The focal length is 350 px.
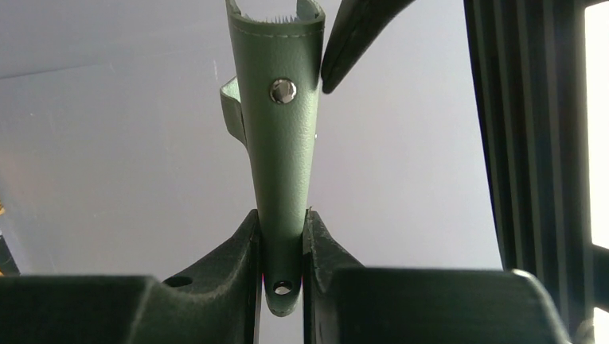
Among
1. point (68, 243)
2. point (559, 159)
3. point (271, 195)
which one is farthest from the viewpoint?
point (559, 159)

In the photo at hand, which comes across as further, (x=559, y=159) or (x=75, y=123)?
(x=559, y=159)

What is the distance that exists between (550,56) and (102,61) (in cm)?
192.4

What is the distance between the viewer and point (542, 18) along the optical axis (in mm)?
1658

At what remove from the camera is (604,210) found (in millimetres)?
1623

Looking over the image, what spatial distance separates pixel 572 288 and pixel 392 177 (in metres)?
1.75

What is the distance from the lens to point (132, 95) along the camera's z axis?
1.996ft

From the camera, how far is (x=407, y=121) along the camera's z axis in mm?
774

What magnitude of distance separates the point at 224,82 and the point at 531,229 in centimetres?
200.8

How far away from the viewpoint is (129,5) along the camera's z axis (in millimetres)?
588

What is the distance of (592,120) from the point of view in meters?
1.58

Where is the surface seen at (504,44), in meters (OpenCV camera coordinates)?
(1.072, -0.688, 1.848)

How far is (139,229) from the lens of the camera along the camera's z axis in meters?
0.64

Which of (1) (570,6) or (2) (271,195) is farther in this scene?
(1) (570,6)

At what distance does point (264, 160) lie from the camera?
96 millimetres

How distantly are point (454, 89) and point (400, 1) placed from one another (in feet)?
2.64

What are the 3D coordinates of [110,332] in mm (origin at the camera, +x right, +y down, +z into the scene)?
(-17, 14, 30)

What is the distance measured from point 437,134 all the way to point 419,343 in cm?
83.4

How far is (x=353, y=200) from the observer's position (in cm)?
76.7

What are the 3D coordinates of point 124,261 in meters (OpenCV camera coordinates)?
(-0.338, 0.169, 0.640)

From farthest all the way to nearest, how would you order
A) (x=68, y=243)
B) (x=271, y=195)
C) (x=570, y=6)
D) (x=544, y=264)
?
1. (x=544, y=264)
2. (x=570, y=6)
3. (x=68, y=243)
4. (x=271, y=195)

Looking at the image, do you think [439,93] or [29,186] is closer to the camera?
[29,186]
